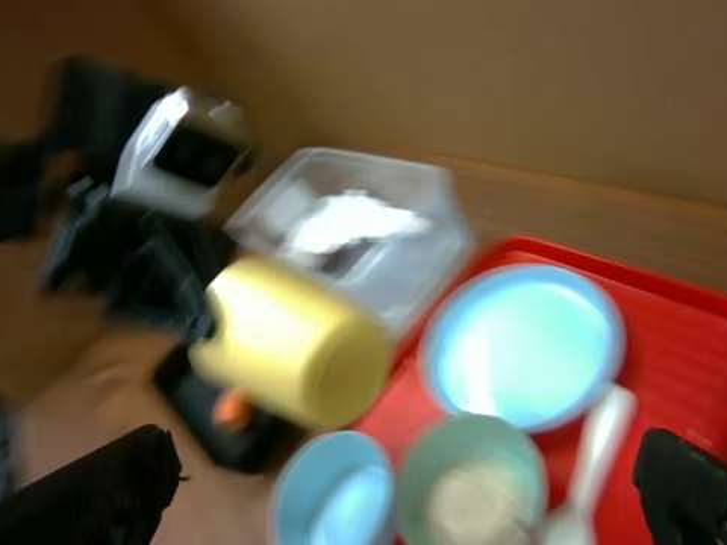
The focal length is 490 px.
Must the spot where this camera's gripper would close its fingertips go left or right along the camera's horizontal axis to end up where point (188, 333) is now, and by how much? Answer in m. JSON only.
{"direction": "left", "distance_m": 0.096}

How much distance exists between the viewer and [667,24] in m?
0.367

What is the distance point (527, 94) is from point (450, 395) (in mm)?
343

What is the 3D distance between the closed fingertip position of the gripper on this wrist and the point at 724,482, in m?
0.053

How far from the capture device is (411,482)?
0.403 m

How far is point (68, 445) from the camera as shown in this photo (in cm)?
77.4

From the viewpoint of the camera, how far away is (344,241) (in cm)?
69.8

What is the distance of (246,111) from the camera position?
3.317ft

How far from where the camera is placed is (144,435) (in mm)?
89

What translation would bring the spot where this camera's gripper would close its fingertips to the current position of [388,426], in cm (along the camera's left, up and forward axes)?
(-1.8, -12.0, 40.0)

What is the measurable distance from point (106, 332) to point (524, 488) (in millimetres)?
849

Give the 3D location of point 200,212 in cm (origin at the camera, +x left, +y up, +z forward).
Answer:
(9.7, 3.6, 30.3)

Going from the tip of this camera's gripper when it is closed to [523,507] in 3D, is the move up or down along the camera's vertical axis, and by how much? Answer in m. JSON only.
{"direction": "down", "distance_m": 0.146}

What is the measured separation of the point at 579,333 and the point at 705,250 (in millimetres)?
145

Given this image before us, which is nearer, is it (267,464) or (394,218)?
(267,464)

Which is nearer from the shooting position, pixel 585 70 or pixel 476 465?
pixel 476 465

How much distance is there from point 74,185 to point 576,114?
0.465m

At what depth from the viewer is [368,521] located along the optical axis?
437 millimetres

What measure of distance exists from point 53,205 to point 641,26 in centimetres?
45.2

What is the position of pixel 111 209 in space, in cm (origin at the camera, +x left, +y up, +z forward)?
(13.1, 3.3, 26.6)

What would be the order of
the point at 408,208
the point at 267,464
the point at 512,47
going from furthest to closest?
the point at 408,208 > the point at 267,464 > the point at 512,47

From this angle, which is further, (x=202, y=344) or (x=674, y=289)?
(x=674, y=289)

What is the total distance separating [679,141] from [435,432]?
0.354 meters

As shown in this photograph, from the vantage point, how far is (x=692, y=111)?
40.6cm

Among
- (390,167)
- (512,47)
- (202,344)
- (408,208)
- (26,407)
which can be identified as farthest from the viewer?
(26,407)

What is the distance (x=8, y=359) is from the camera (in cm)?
88.4

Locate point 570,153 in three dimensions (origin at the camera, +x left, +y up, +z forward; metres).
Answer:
(-0.246, 0.141, 0.563)
